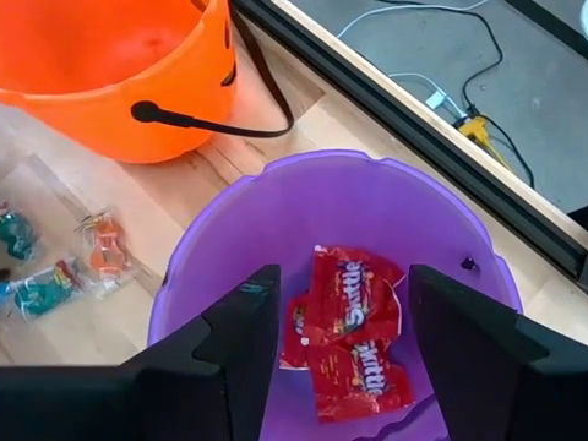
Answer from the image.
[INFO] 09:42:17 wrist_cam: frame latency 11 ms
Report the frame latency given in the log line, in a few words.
11 ms

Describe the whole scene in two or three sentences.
A purple bucket with red Skittles packets inside sits on a light wooden surface, with black gripper fingers reaching over it. An orange bucket with a black handle stands at the upper left, and small clear-wrapped items lie at the left. Beyond the edge of the surface, cables lie on a grey floor.

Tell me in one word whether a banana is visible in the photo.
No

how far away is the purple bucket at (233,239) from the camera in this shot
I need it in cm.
22.9

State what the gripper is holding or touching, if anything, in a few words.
Nothing; its fingers are open.

